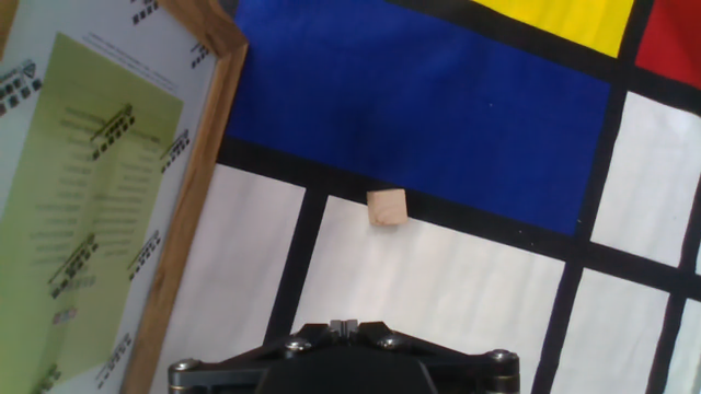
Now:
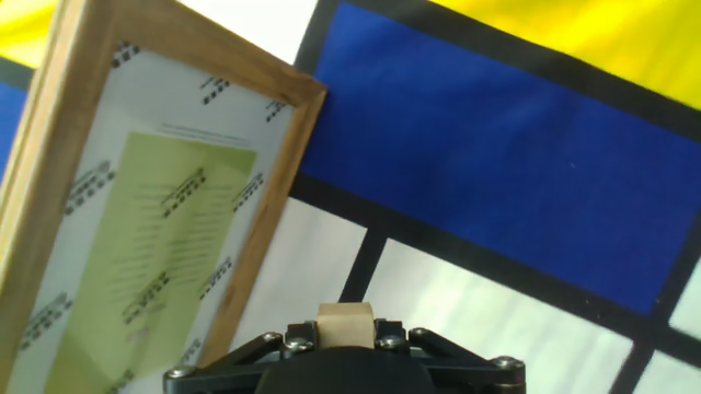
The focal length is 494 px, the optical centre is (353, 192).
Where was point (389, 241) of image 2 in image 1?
[330, 198]
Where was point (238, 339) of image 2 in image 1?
[171, 334]
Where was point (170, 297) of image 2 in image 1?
[98, 270]
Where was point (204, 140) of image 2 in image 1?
[132, 70]
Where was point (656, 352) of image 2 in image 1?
[585, 270]
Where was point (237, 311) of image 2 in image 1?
[168, 298]
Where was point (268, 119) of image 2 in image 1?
[193, 65]
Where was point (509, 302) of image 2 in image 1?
[451, 242]
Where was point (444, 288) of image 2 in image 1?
[390, 239]
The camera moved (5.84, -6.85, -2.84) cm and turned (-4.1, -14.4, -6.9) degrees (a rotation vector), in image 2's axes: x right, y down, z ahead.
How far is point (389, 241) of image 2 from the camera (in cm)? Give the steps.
Same point in image 1: (330, 198)
Lens distortion: small
With the camera's turn undone = (330, 198) rotated by (4.1, 14.4, 6.9) degrees = (457, 167)
Parallax in y = 167 − 241 = -74 px
Pixels from centre = 167 − 192 = -25 px
Depth = (focal length × move down − pixels from centre × move ahead) / parallax = (494 × (-6.85) − (-25) × (-2.84)) / (-74) = (-3383.9 − 71) / (-74) = -3454.9 / (-74) = 46.7 cm
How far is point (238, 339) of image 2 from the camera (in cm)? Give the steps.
Same point in image 1: (171, 334)
Lens distortion: small
With the camera's turn undone = (171, 334) rotated by (4.1, 14.4, 6.9) degrees = (292, 275)
Parallax in y = 275 − 339 = -64 px
Pixels from centre = 275 − 192 = 83 px
Depth = (focal length × move down − pixels from centre × move ahead) / parallax = (494 × (-6.85) − 83 × (-2.84)) / (-64) = (-3383.9 − (-235.72)) / (-64) = -3148.18 / (-64) = 49.2 cm
